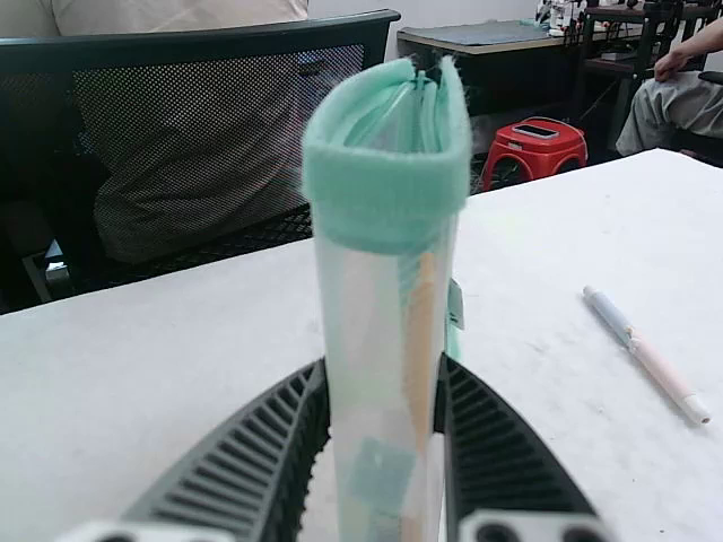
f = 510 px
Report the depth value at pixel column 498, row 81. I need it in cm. It's 265.3 centimetres away.
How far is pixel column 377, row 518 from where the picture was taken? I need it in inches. 5.4 inches from the camera.
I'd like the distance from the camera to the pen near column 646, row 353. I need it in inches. 13.6 inches from the camera.
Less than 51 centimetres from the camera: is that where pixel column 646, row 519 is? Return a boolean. True
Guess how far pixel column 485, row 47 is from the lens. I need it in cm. About 219.6 centimetres.
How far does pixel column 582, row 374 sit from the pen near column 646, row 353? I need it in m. The distance is about 0.045 metres.
